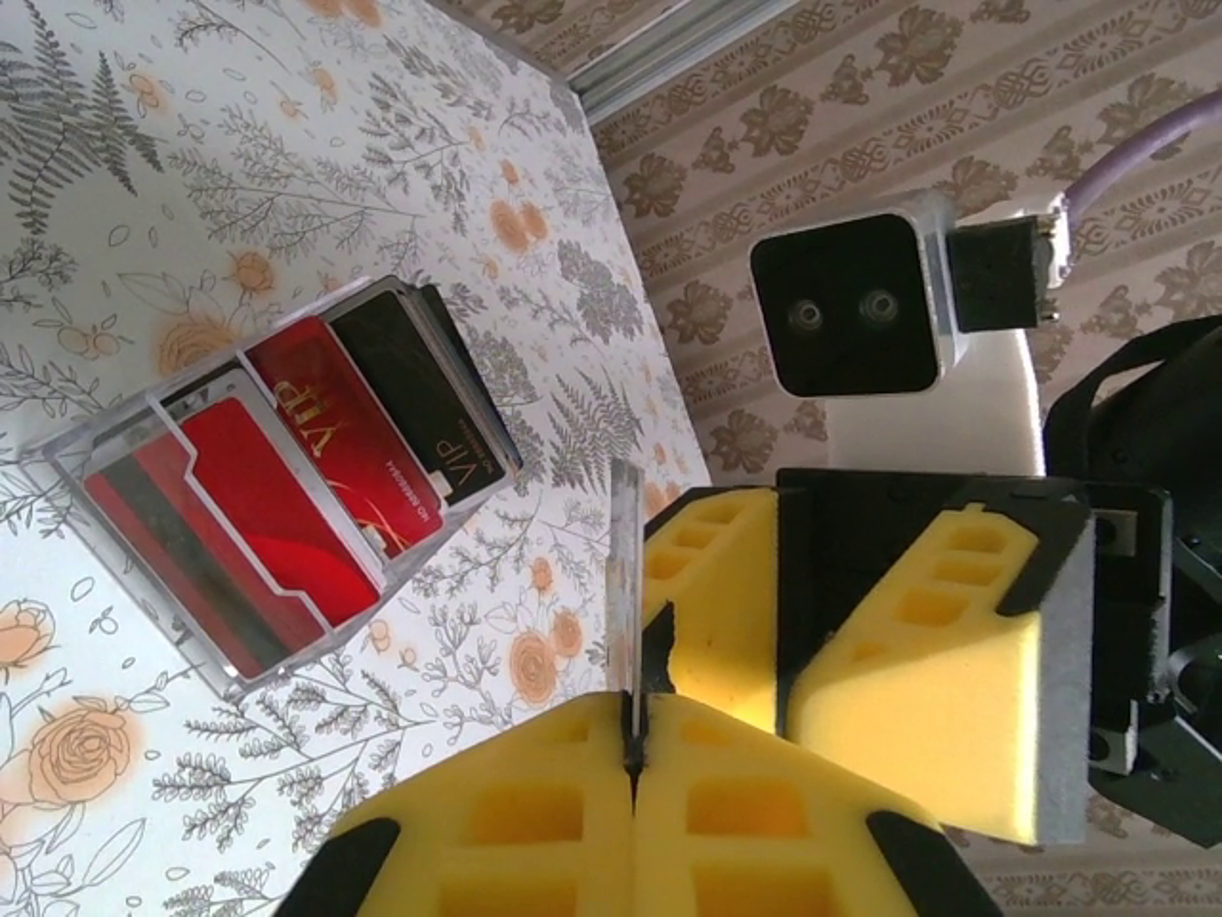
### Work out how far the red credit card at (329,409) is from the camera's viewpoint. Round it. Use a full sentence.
The camera is separated from the red credit card at (329,409) by 10 inches.

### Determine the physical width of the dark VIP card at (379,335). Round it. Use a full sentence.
Width-wise, the dark VIP card at (379,335) comes in at 1 inch.

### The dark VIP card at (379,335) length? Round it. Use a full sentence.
At its longest, the dark VIP card at (379,335) measures roughly 3 inches.

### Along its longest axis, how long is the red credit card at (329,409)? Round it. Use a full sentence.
The true length of the red credit card at (329,409), not its pixel size, is 4 inches.

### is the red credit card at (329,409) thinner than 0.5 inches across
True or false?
false

